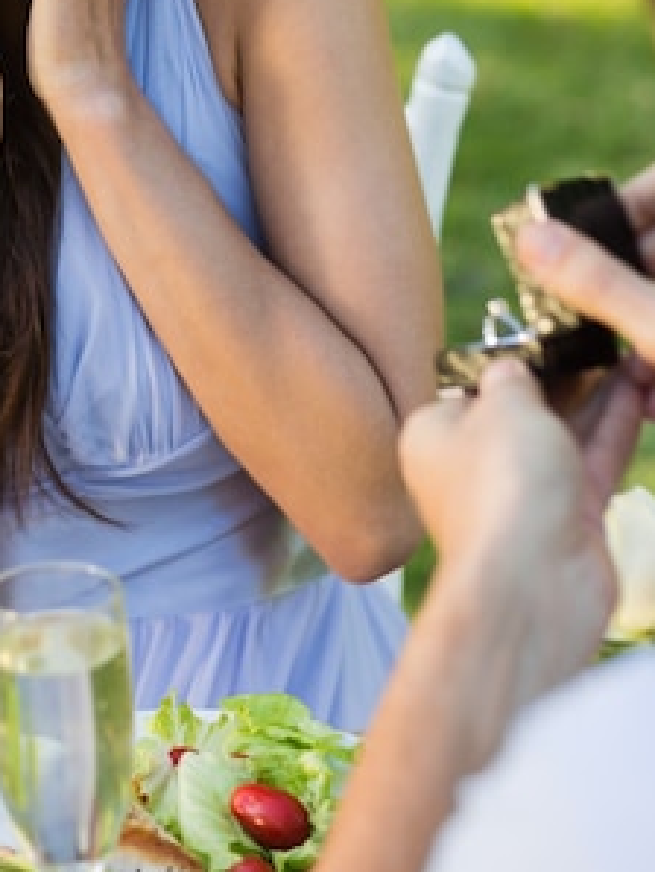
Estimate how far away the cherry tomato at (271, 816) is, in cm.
225.2
